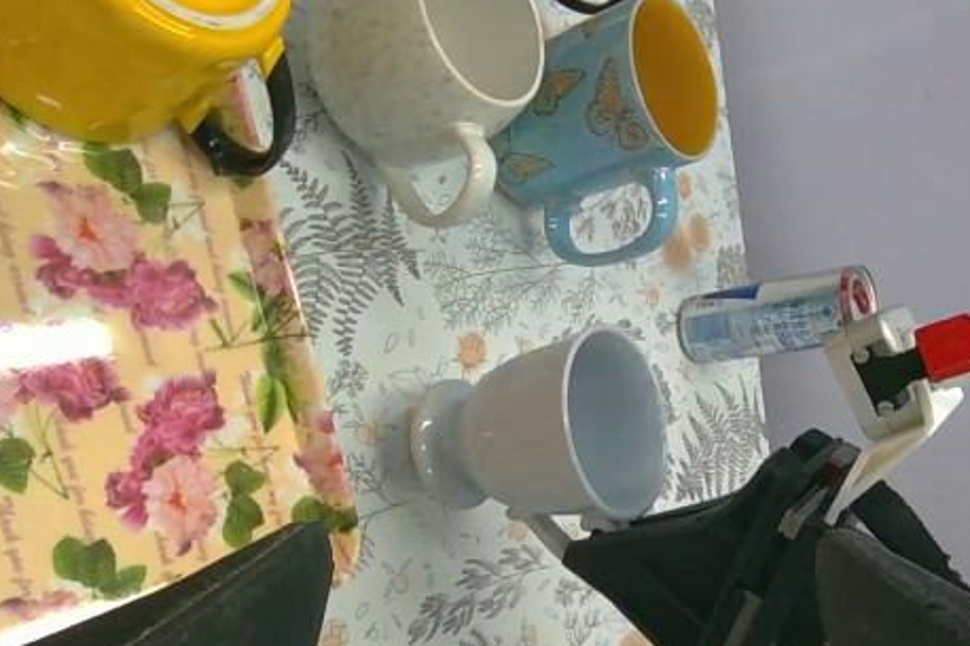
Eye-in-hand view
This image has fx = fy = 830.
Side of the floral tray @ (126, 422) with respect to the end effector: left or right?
Left
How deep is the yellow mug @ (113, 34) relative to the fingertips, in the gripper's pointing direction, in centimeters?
17.2 cm
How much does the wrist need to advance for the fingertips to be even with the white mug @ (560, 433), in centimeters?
12.9 cm
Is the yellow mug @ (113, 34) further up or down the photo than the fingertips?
Up
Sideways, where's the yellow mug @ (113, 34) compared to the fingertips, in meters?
Left: 0.140 m
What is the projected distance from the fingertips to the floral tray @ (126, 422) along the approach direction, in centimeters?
12.4 cm
